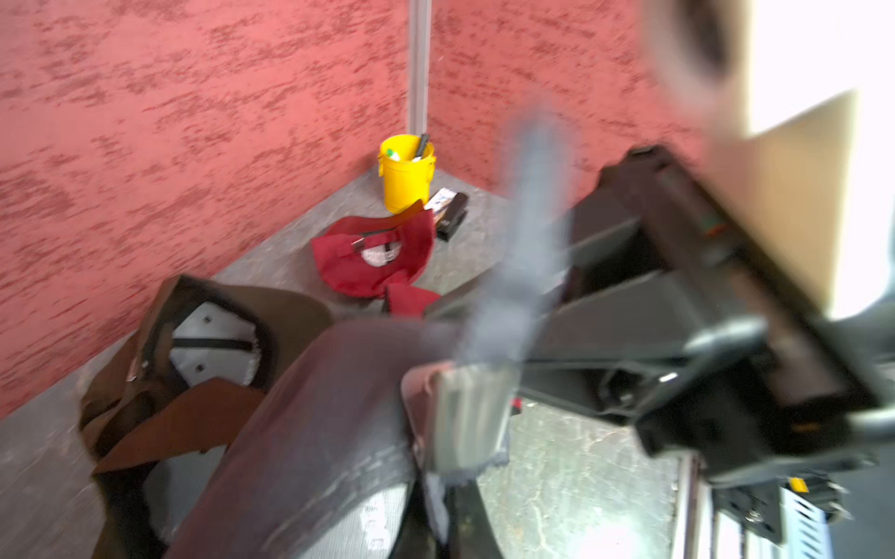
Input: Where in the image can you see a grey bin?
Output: The camera can't see the grey bin from here.
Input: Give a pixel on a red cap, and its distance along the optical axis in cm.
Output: [334, 271], 49 cm
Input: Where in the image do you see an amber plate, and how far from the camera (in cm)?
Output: I don't see the amber plate anywhere in the frame.
